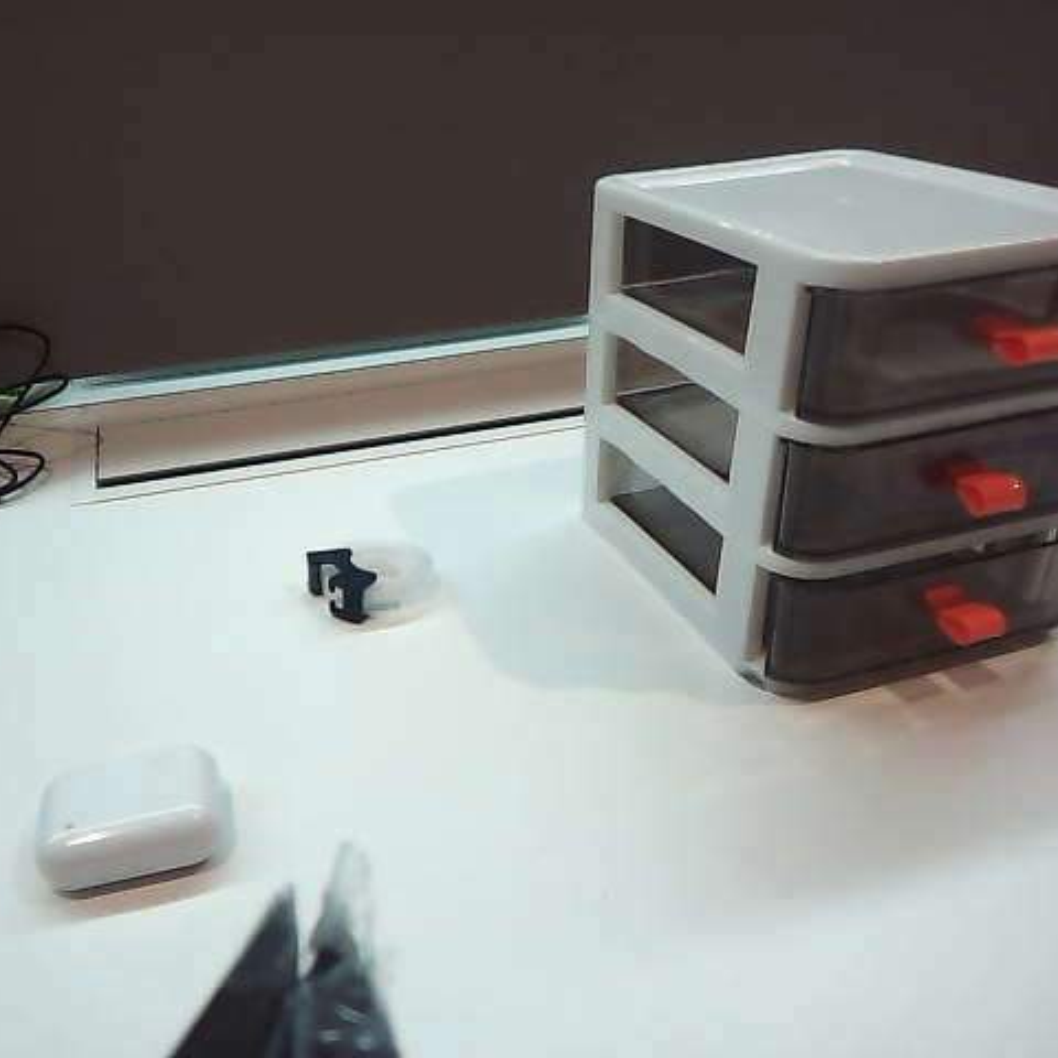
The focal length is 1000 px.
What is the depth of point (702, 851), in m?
0.302
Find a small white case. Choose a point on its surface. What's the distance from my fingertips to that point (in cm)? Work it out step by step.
Where the fingertips would meet: pixel (308, 933), depth ≈ 9.5 cm
Small white case: pixel (133, 814), depth ≈ 30.4 cm
Forward = object depth - fingertip depth = 30.4 - 9.5 = 20.9 cm
Right of the fingertips ≈ -7.4 cm
Down from the fingertips ≈ 4.8 cm
Distance = sqrt(forward^2 + right^2 + down^2) = sqrt(20.9^2 + (-7.4)^2 + 4.8^2) = 22.7 cm
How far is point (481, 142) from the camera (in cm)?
66.4
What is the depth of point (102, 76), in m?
0.599
